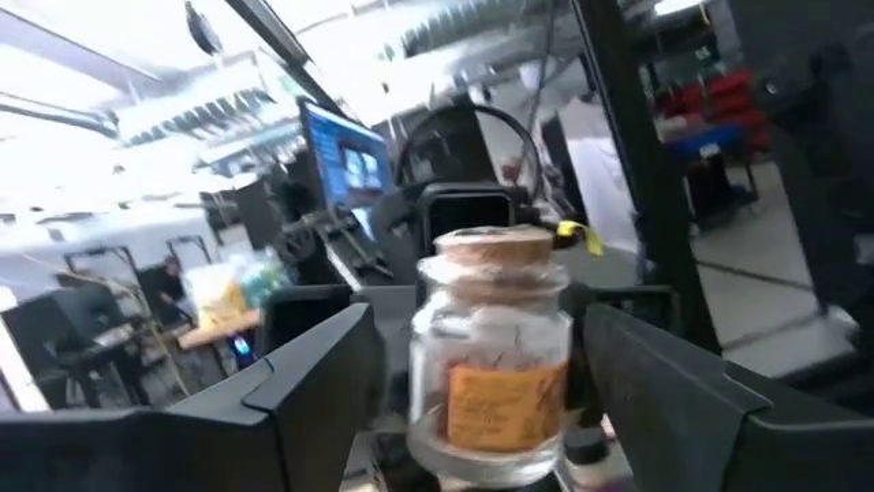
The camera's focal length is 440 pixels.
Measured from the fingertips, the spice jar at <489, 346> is 1.6 centimeters away.
